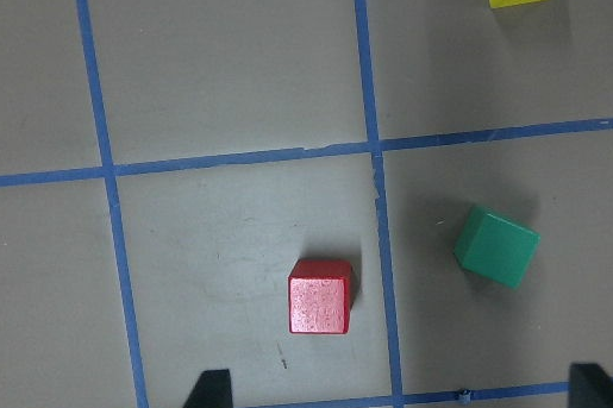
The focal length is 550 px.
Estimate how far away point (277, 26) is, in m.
0.475
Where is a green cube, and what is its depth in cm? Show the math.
Position in the image: (494, 246)
Opposite edges: (482, 275), (508, 219)
Apparent span = sqrt((508 - 482)^2 + (275 - 219)^2) = 62 px
Physical span: about 5.0 cm
Depth = focal length * physical span / apparent span = 550 * 5.0 / 62 = 44.4 cm
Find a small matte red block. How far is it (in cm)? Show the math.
Position in the image: (319, 282)
Opposite edges: (320, 259), (320, 333)
Apparent span = 333 - 259 = 74 px
Physical span: about 6.5 cm
Depth = focal length * physical span / apparent span = 550 * 6.5 / 74 = 48.3 cm
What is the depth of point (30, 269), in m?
0.507
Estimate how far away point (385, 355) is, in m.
0.511
